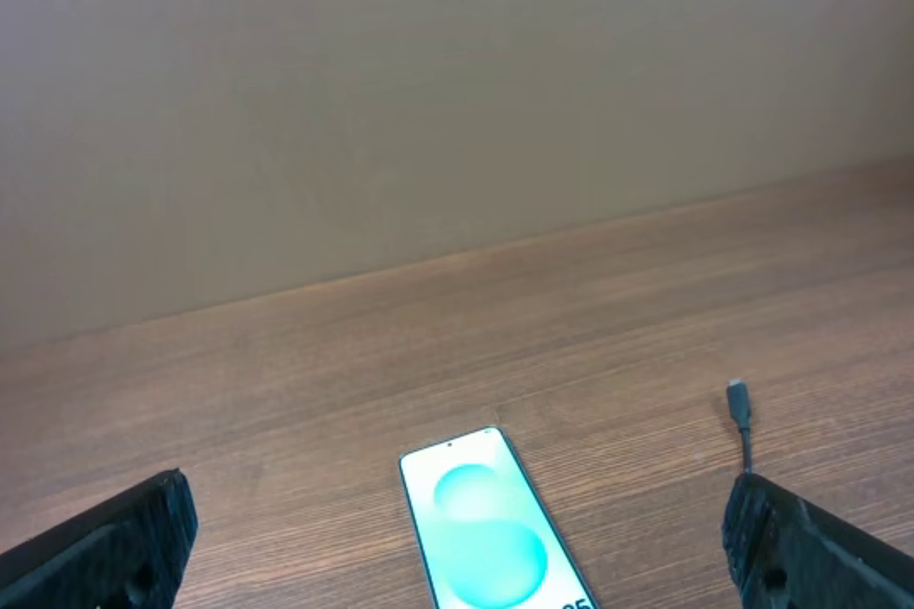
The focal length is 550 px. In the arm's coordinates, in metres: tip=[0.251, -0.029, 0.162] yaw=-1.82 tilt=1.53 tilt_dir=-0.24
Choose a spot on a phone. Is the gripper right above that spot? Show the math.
Phone: pixel (498, 565)
Spot straight below the gripper: below the picture
Gap right in the picture ≈ -0.008 m
Gap up in the picture ≈ 0.108 m
Picture right, in the arm's axes = (cos(yaw), sin(yaw)) = (cos(-1.82), sin(-1.82)) = (-0.247, -0.969)
Picture up, in the arm's axes = (-sin(yaw), cos(yaw)) = (0.969, -0.247)
Move = gap right × picture right + gap up × picture up = -0.008 × (-0.247, -0.969) + 0.108 × (0.969, -0.247) = (0.107, -0.019) m
Target = tip + move = (0.251, -0.029) + (0.107, -0.019) = (0.358, -0.048) m
Distance to move = √(0.107² + (-0.019)²) = 0.109 m
Lined up (within 0.02 m)? 0.109 ≥ 0.02, so no
